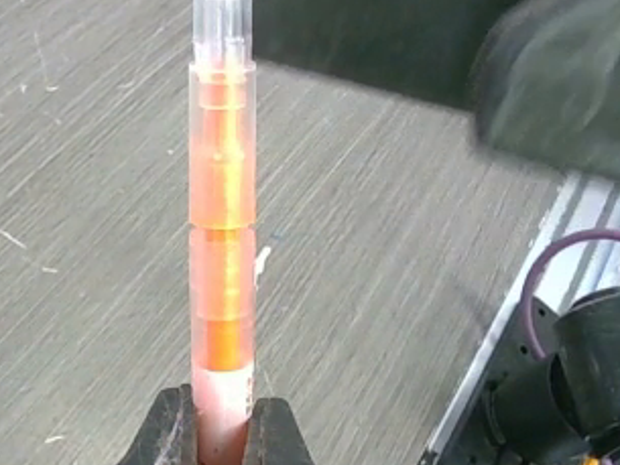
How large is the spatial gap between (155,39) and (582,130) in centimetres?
49.3

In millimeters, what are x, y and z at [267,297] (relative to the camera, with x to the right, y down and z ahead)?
(-27, 40, 487)

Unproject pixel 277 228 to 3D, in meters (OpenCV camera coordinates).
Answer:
(-0.022, -0.002, 0.518)

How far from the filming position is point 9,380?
38.4 centimetres

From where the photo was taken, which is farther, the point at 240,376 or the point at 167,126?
the point at 167,126

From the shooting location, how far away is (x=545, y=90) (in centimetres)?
8.3

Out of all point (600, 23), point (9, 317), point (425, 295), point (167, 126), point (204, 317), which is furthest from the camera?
point (425, 295)

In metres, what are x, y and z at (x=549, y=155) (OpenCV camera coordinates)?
(0.024, -0.008, 0.086)

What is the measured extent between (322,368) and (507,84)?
1.348ft

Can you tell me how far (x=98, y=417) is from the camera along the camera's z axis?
39.8cm

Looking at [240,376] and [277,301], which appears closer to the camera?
[240,376]

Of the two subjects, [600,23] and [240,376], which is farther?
[240,376]

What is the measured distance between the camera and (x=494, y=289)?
0.589 meters

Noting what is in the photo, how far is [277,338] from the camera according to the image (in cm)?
47.6

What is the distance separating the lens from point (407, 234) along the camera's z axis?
0.571m

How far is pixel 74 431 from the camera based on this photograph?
15.28 inches

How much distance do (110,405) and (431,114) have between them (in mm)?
363

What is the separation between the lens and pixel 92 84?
501 mm

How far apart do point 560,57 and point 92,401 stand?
36.2 cm

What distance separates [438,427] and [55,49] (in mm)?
338

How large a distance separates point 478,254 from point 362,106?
139mm

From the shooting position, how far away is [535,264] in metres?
0.583

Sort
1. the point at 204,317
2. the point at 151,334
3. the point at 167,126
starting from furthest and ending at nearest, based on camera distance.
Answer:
1. the point at 167,126
2. the point at 151,334
3. the point at 204,317
